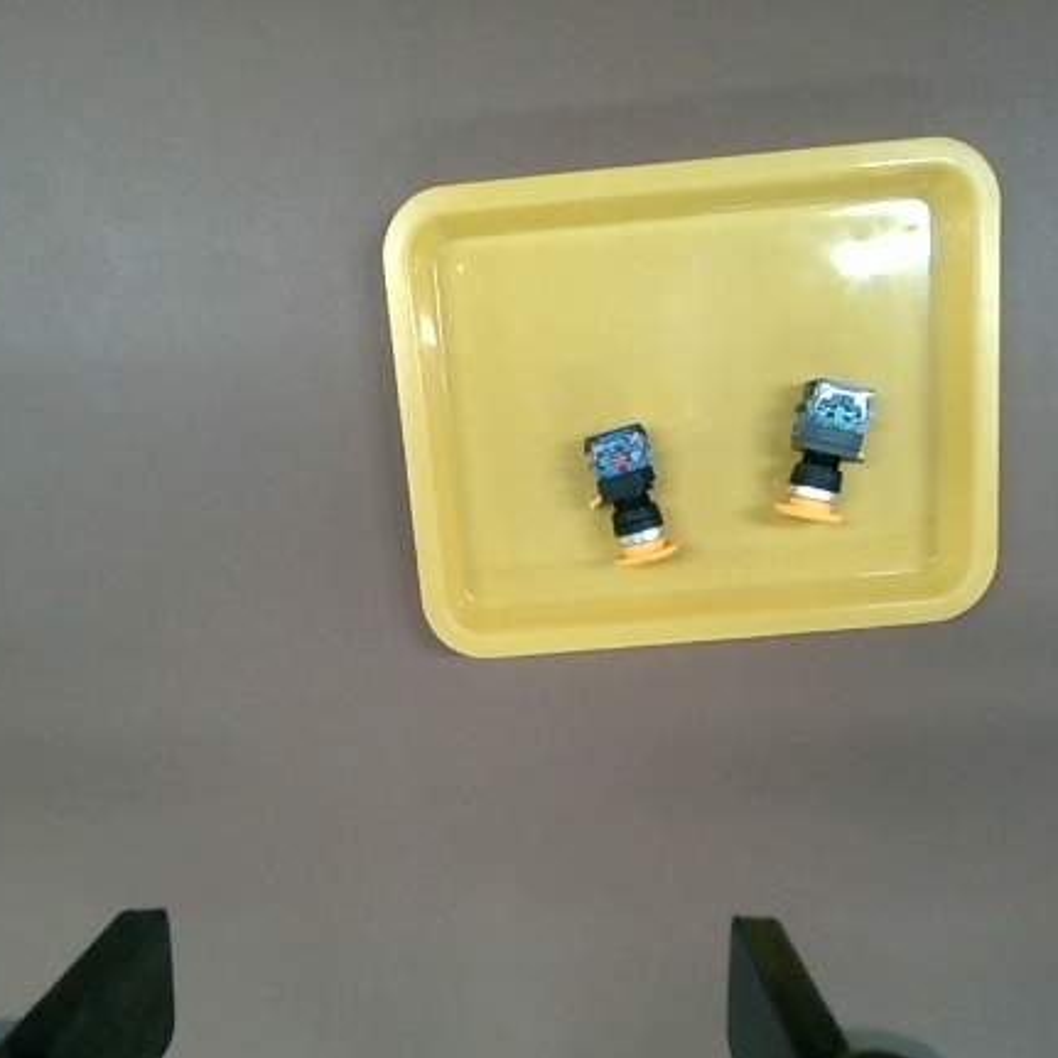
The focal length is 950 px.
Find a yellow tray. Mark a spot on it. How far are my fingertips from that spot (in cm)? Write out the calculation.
Where the fingertips would meet: at (459, 938), depth ≈ 16.4 cm
Yellow tray: at (492, 344), depth ≈ 55.3 cm
Ahead = object depth - fingertip depth = 55.3 - 16.4 = 38.9 cm
Right of the fingertips ≈ -0.6 cm
Down from the fingertips ≈ -20.4 cm
Straight-line distance = sqrt(ahead^2 + right^2 + down^2) = sqrt(38.9^2 + (-0.6)^2 + (-20.4)^2) = 43.9 cm
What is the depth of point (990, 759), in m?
0.590
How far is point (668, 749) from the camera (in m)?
0.596
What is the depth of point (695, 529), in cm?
57.1
